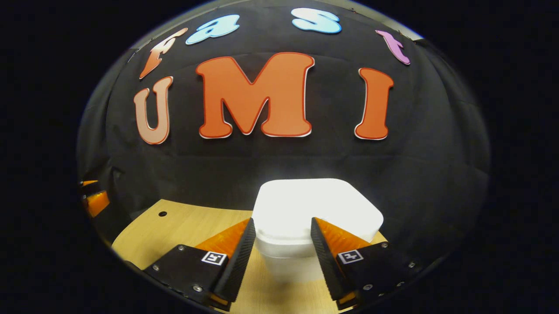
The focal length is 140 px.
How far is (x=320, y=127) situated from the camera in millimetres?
411

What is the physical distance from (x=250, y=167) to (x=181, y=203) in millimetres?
517

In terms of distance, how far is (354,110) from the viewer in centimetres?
38.0

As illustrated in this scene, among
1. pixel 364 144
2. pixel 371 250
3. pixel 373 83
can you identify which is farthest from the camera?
pixel 364 144

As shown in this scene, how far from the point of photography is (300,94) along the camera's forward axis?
0.355 metres

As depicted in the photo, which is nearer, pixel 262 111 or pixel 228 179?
pixel 262 111

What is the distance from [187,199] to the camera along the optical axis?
57.1cm

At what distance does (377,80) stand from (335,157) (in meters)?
0.362

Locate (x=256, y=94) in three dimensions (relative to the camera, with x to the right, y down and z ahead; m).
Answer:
(-0.068, -0.210, 0.348)

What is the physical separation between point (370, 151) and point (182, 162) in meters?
0.735

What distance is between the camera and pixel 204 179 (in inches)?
19.90

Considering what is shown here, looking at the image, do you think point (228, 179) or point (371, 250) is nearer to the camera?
point (371, 250)

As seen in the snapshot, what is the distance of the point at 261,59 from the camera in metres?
0.295

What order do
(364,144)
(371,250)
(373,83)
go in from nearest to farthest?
(371,250) → (373,83) → (364,144)

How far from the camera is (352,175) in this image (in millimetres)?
510

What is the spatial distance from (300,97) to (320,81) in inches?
3.41

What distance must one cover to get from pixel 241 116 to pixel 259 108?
0.060 meters

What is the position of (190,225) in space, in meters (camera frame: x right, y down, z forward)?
(-0.402, 0.326, 0.463)

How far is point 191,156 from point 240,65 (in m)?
0.391

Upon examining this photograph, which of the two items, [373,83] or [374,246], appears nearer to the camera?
[374,246]

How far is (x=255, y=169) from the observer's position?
48.2cm

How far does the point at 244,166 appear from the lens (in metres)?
0.475

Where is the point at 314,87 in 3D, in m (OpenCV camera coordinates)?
(0.098, -0.240, 0.346)
